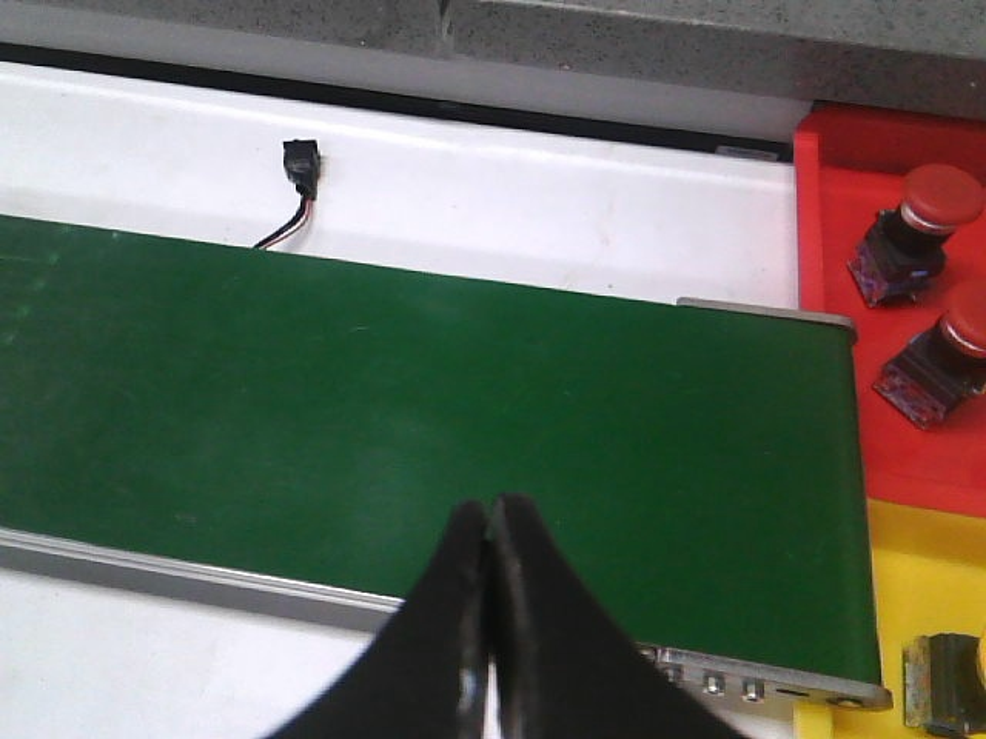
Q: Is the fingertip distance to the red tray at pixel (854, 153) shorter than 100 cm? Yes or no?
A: Yes
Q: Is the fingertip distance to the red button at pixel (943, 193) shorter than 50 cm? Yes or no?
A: Yes
